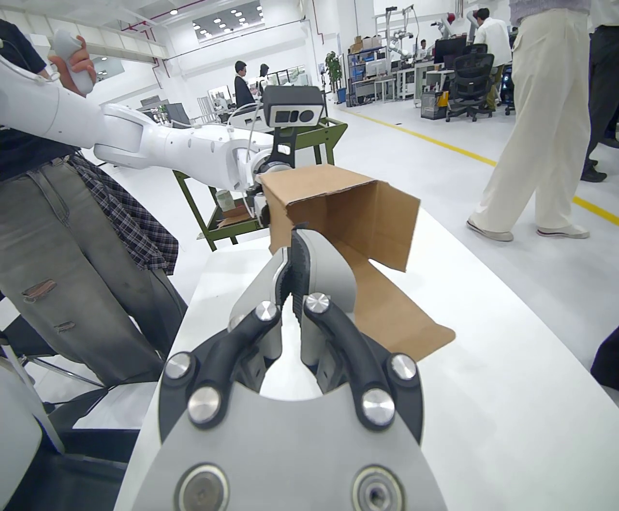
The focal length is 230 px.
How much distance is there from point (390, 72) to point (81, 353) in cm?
562.9

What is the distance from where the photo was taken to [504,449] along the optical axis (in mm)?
212

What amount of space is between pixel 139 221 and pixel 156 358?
0.461 m

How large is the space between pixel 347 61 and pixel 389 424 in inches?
228.46

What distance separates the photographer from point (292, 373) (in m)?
0.342

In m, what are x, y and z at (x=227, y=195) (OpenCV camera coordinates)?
(-0.379, -0.228, 1.147)

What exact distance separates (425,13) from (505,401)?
6.247m

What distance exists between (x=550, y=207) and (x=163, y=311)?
1775 millimetres

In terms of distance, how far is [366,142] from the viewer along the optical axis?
2974 millimetres

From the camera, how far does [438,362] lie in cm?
30.2

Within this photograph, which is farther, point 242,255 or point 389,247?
point 242,255

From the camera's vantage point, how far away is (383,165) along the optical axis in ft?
7.477

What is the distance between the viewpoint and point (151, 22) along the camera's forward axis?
14.151 ft

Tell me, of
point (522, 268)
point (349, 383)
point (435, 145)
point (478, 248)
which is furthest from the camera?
point (435, 145)

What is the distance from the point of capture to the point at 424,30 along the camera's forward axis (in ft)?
13.568

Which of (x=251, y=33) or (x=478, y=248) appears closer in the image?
(x=478, y=248)

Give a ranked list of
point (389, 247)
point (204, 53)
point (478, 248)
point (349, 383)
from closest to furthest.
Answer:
point (349, 383) → point (389, 247) → point (478, 248) → point (204, 53)

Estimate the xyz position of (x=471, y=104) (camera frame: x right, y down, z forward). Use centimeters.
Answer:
(213.2, -172.4, 277.5)

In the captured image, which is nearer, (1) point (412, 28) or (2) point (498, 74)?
(2) point (498, 74)

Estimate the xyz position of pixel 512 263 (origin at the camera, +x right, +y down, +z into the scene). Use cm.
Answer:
(101.4, 11.0, 105.6)

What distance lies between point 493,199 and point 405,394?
1.422m

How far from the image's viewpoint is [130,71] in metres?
4.433

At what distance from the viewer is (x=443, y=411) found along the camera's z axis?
0.845 ft
